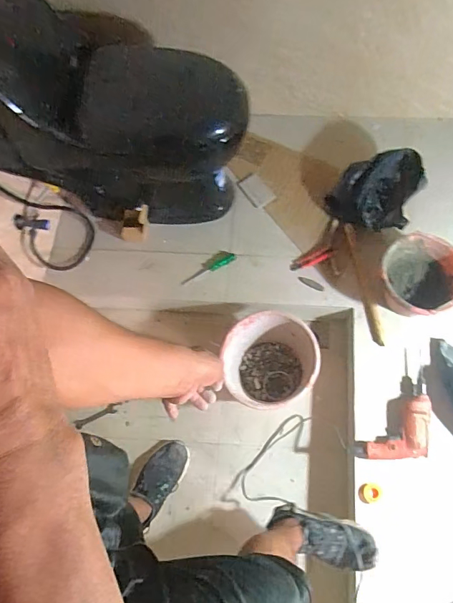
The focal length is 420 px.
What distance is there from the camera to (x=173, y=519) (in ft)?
4.17

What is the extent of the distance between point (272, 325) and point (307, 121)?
91.5cm

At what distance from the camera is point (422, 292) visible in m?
1.23

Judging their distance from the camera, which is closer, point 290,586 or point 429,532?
point 290,586

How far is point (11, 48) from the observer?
1.01 m

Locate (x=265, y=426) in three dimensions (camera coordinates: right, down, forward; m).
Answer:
(0.134, 0.407, 1.333)

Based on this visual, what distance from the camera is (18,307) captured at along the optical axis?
0.768ft

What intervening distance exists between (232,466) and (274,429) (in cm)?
17.1

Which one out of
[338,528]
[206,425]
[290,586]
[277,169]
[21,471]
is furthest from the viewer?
[277,169]

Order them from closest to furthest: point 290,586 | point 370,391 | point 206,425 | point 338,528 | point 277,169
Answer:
point 290,586
point 338,528
point 370,391
point 206,425
point 277,169

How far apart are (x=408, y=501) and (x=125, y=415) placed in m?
0.90

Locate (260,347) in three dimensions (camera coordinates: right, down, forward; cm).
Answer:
(12.7, 16.1, 141.5)

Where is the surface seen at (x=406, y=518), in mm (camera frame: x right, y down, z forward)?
(488, 585, 1057)

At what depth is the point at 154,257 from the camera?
1490mm

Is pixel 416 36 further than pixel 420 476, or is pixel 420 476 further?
pixel 416 36

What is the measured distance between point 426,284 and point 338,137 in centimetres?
80.0

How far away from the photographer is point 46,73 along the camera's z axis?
1038mm

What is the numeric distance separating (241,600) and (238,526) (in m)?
0.74

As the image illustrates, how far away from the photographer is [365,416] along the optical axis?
1.20 meters

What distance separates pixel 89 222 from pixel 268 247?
2.086ft

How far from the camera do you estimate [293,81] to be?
1617mm

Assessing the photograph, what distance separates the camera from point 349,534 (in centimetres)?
97.0

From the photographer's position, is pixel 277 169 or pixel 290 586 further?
pixel 277 169
